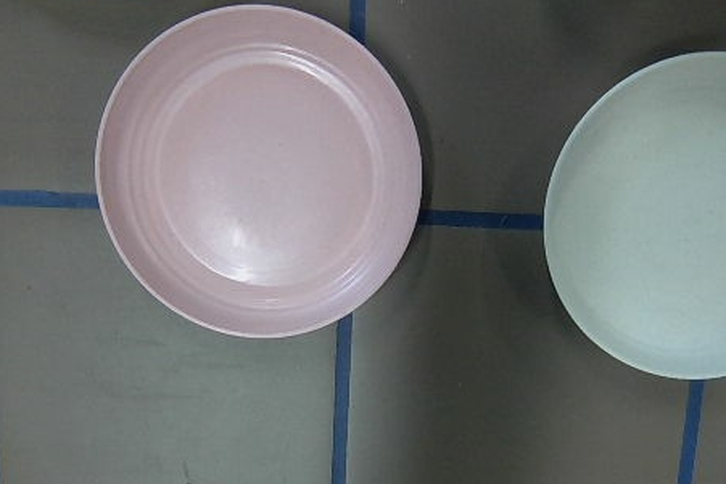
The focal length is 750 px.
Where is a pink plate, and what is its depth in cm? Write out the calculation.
Position in the image: (258, 151)
Edge pixels: (258, 7), (258, 336)
Size in the image = 336 − 7 = 329 px
Real size ≈ 20.0 cm
Depth = focal length × real size / size in the image = 750 × 20.0 / 329 = 45.6 cm
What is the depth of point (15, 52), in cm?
46.6
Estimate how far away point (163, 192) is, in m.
0.475
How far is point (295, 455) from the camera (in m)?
0.516
